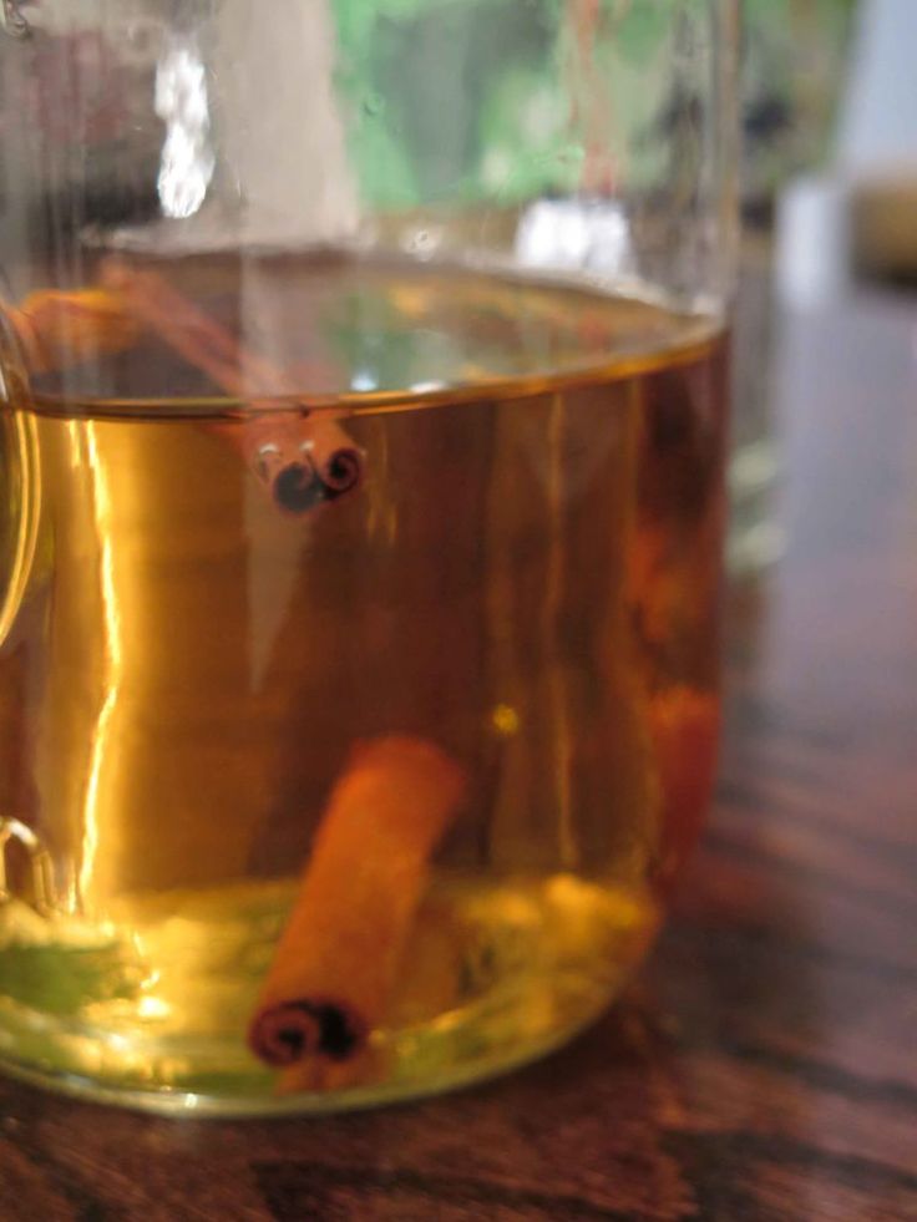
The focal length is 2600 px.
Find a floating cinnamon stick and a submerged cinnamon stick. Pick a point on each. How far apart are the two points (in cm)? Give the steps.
Floating cinnamon stick: at (211, 349), depth ≈ 37.1 cm
Submerged cinnamon stick: at (355, 903), depth ≈ 36.0 cm
Gap across the image ≈ 8.1 cm
Depth gap = 37.1 − 36.0 = 1.1 cm
Straight-line distance = √(gap across the image² + depth gap²) = √(8.1² + 1.1²) = 8.2 cm
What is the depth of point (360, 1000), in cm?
36.3
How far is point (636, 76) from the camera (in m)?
0.42
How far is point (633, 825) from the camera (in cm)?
38.8
